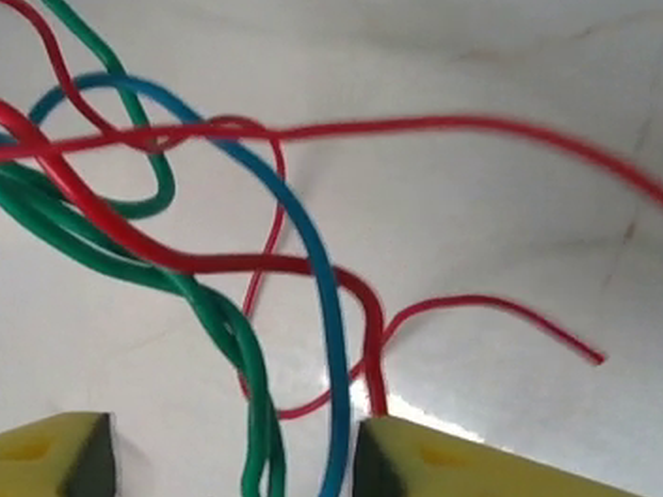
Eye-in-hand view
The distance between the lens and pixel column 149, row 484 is 210 millimetres.
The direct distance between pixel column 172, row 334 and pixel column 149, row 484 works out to 46 millimetres.
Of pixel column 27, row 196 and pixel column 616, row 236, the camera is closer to pixel column 27, row 196.
